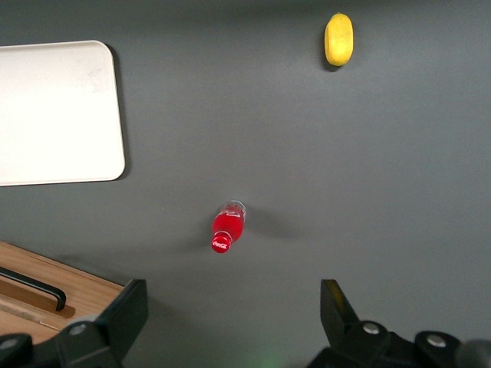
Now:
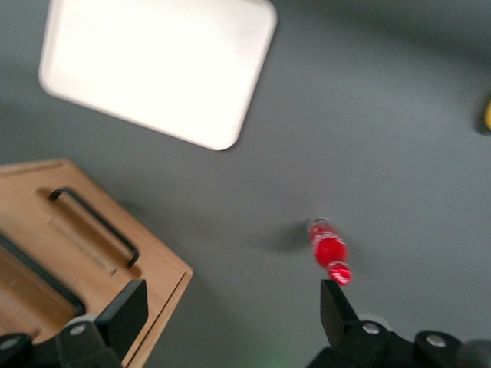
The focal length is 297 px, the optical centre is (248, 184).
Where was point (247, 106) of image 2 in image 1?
[123, 132]
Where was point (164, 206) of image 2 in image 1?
[93, 246]
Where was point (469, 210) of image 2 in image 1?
[356, 140]
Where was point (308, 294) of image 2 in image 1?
[252, 275]
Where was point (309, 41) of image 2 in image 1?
[149, 56]
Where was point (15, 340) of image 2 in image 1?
on the gripper
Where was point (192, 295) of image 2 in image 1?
[151, 317]
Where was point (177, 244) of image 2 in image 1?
[118, 275]
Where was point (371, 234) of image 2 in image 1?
[281, 198]
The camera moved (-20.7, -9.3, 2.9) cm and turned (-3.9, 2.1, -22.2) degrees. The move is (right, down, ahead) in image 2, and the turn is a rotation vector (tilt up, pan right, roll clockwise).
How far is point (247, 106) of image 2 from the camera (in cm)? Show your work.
Match in image 1: (123, 132)
Lens distortion: small
With the camera's turn undone = (123, 132) rotated by (3.9, -2.1, 22.2) degrees = (142, 63)
Shift in x = 142 - 247 = -105 px
Pixels from centre = 142 - 248 = -106 px
Depth = (focal length * move right - pixels from centre * move ahead) / shift = (297 * (-20.7) - (-106) * 2.9) / (-105) = (-6147.9 - (-307.4)) / (-105) = -5840.5 / (-105) = 55.6 cm
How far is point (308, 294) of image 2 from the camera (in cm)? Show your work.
Match in image 1: (252, 275)
Lens distortion: small
With the camera's turn undone = (252, 275) rotated by (3.9, -2.1, 22.2) degrees = (211, 247)
Shift in x = 211 - 308 = -97 px
Pixels from centre = 211 - 248 = -37 px
Depth = (focal length * move right - pixels from centre * move ahead) / shift = (297 * (-20.7) - (-37) * 2.9) / (-97) = (-6147.9 - (-107.3)) / (-97) = -6040.6 / (-97) = 62.3 cm
